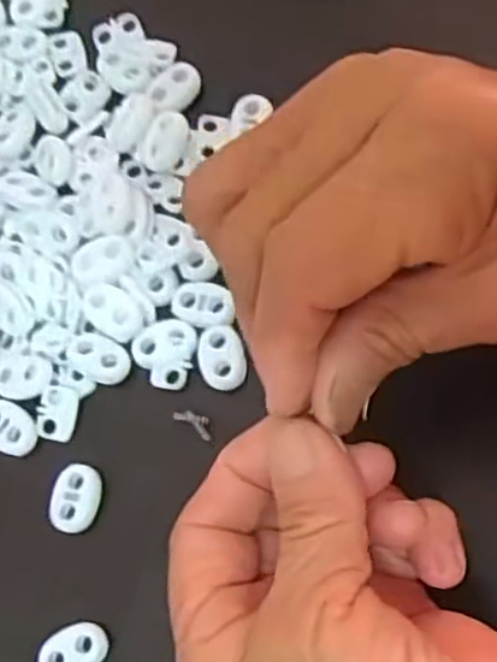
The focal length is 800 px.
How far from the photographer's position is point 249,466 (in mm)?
211

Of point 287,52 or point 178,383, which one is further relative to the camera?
point 287,52

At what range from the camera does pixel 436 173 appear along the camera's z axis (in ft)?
0.51

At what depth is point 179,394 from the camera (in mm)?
279

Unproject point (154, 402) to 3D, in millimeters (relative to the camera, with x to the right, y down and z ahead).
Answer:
(-31, 25, 280)

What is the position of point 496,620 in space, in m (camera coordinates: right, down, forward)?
(0.073, 0.086, 0.222)

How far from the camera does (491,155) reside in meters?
0.15

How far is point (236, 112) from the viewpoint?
31.0cm

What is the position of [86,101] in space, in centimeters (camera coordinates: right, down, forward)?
(-5.7, -8.1, 32.9)

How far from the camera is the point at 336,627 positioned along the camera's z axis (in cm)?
16.4

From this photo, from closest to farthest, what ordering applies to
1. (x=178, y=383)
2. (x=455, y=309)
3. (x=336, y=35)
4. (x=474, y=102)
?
1. (x=474, y=102)
2. (x=455, y=309)
3. (x=178, y=383)
4. (x=336, y=35)

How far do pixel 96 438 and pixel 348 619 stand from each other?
0.14 m

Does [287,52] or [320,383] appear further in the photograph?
[287,52]

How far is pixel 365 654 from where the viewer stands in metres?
0.16

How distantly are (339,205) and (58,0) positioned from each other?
22.7 cm

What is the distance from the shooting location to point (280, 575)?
0.593 ft

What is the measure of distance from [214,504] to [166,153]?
0.15m

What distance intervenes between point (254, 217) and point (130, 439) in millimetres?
117

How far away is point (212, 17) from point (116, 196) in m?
0.08

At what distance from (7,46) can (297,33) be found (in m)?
0.11

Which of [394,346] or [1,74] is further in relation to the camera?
[1,74]

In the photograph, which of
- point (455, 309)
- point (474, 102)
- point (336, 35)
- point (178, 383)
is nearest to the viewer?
point (474, 102)

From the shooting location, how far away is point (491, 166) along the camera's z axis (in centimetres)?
15.6
